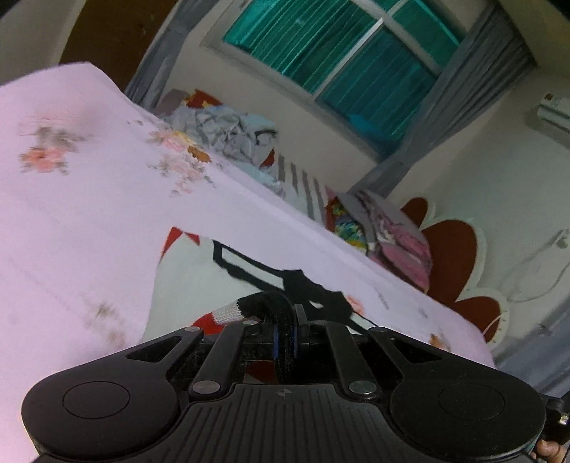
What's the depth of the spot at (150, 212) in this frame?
1.0 ft
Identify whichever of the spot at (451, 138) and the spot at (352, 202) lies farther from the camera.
The spot at (451, 138)
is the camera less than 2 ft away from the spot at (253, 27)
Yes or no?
No
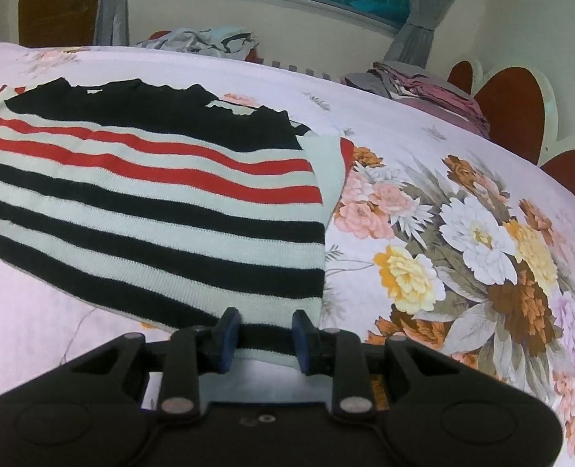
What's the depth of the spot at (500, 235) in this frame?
1.0 ft
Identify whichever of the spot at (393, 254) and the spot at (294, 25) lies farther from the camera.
The spot at (294, 25)
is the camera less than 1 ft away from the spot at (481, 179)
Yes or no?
No
